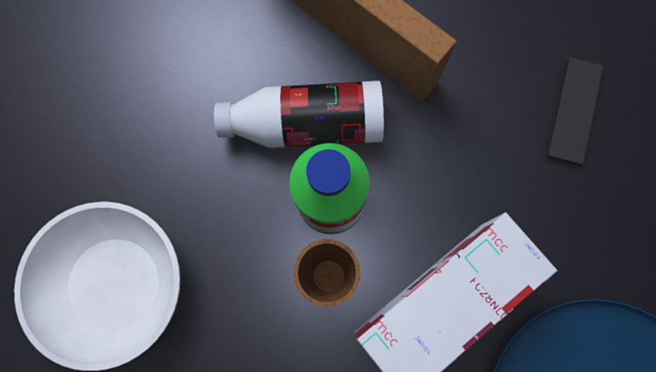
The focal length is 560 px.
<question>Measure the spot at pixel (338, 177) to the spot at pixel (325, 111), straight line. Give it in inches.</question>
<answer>~4 inches.</answer>
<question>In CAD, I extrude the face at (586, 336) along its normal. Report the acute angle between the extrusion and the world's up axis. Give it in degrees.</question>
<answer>~0 degrees.</answer>
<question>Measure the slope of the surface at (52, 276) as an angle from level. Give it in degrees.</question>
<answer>~43 degrees.</answer>
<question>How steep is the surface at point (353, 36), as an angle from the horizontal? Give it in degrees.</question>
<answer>~90 degrees.</answer>
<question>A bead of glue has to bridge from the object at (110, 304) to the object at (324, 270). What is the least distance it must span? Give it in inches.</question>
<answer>~4 inches.</answer>
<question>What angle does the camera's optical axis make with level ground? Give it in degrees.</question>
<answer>~79 degrees.</answer>
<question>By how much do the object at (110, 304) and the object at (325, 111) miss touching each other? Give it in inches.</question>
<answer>~3 inches.</answer>
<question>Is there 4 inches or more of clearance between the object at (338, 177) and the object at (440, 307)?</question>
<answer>No.</answer>
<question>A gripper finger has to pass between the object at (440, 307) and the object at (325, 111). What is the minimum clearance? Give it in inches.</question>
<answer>~4 inches.</answer>
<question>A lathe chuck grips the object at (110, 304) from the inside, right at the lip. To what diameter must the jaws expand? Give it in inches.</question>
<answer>~5 inches.</answer>
